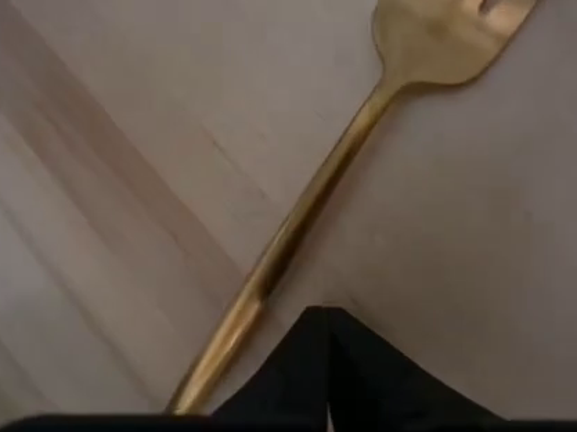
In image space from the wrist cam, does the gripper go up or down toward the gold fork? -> Going by the hand-eye camera, the hand must shift toward the gold fork up.
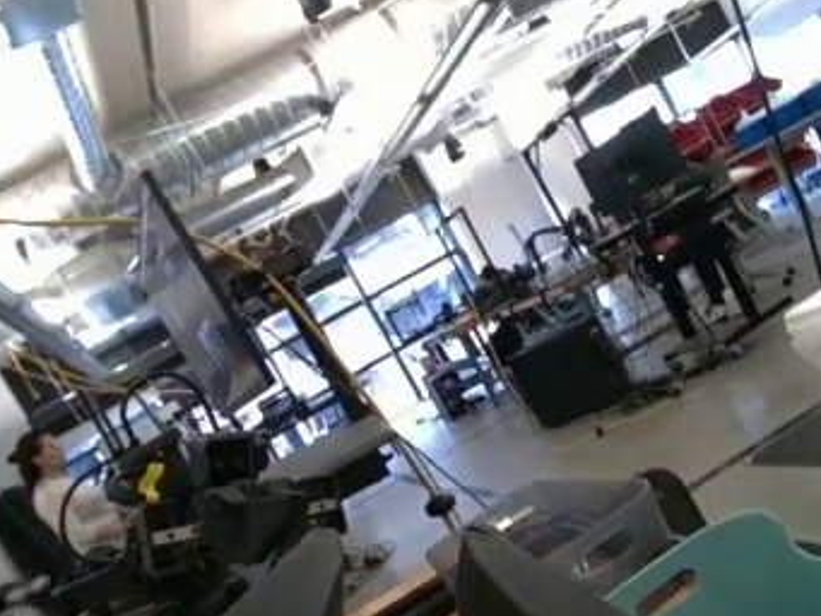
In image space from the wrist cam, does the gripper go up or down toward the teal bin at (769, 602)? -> Going by the hand-eye camera, the hand must shift toward the teal bin down.
